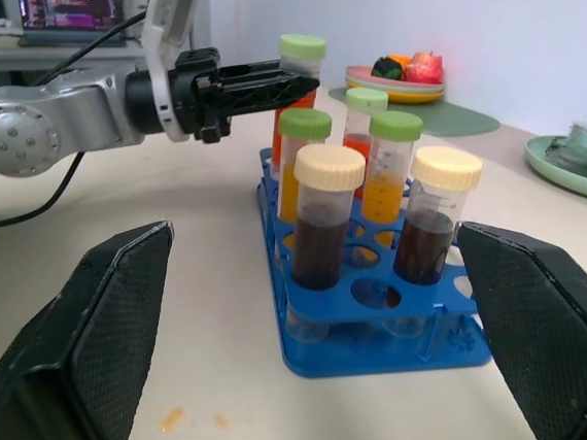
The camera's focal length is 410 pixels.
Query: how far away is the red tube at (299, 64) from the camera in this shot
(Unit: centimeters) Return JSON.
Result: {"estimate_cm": 29.7}
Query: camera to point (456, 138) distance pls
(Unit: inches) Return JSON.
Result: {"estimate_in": 24.7}
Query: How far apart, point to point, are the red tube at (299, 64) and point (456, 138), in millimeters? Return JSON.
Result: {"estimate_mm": 412}
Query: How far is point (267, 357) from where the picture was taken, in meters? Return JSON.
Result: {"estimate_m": 0.238}
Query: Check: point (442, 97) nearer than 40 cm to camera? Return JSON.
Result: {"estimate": false}
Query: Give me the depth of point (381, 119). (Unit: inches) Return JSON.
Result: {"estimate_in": 10.5}
